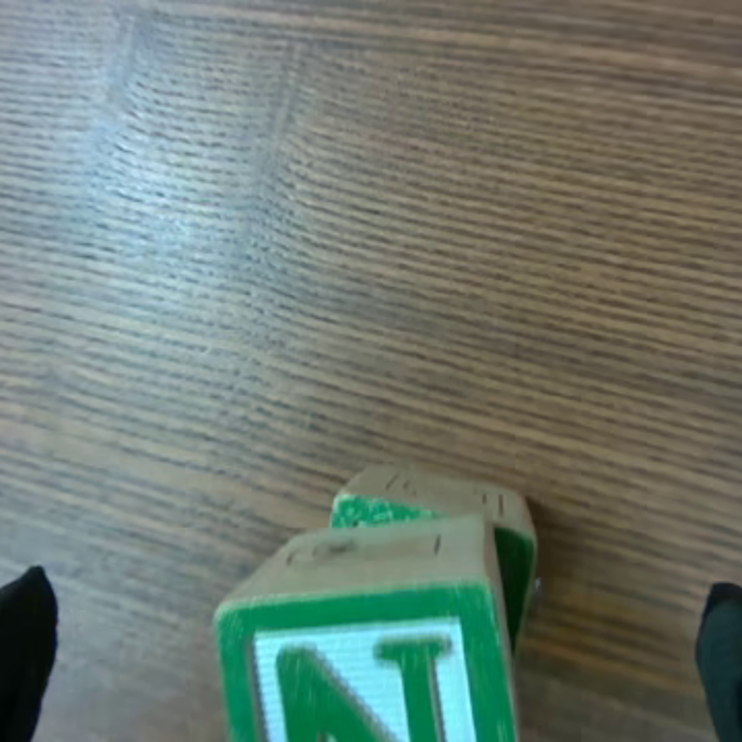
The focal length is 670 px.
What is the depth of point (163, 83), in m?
0.139
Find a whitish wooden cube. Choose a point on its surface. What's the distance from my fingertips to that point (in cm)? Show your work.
Where the fingertips would meet: at (375, 614), depth ≈ 9.5 cm
Whitish wooden cube: at (363, 625), depth ≈ 6.9 cm
Forward = object depth - fingertip depth = 6.9 - 9.5 = -2.6 cm
Right of the fingertips ≈ -0.1 cm
Down from the fingertips ≈ -0.8 cm
Total distance = sqrt(forward^2 + right^2 + down^2) = sqrt((-2.6)^2 + (-0.1)^2 + (-0.8)^2) = 2.7 cm
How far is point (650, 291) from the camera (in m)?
0.123
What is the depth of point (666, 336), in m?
0.122
